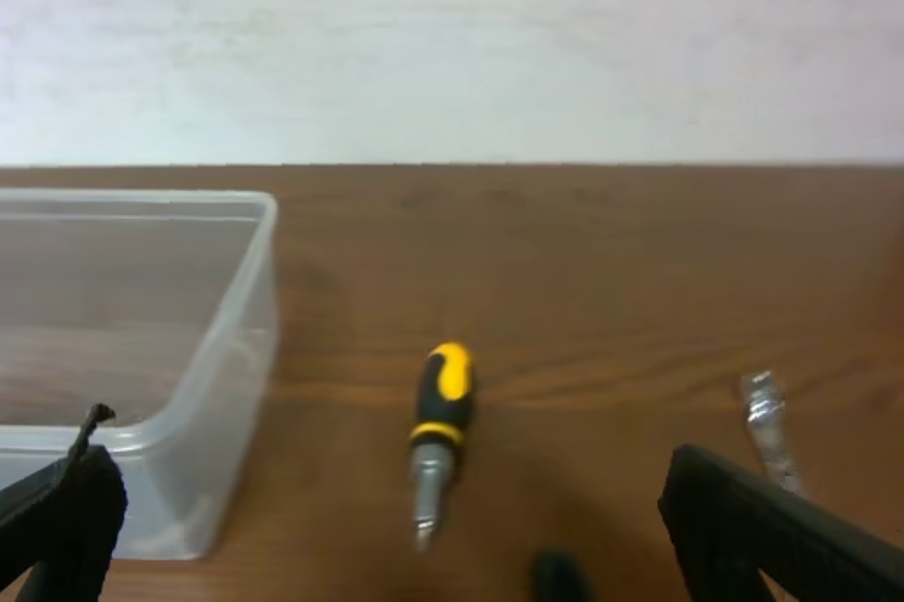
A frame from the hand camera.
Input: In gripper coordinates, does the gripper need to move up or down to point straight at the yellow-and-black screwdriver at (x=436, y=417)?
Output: In the tool frame, the vertical direction toward the yellow-and-black screwdriver at (x=436, y=417) is down.
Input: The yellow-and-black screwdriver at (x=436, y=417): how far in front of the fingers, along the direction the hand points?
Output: Along where the gripper points, the separation between its tips and the yellow-and-black screwdriver at (x=436, y=417) is 0.164 m.
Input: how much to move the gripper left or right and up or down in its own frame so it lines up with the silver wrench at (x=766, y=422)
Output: The sideways and vertical offset from the gripper's axis to the silver wrench at (x=766, y=422) is 0.210 m to the right and 0.129 m down.
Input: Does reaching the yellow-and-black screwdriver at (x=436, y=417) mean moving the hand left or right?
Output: Relative to the end effector, the yellow-and-black screwdriver at (x=436, y=417) falls on the right.
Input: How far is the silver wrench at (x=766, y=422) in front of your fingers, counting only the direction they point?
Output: The along-axis distance from the fingertips to the silver wrench at (x=766, y=422) works out to 0.184 m.
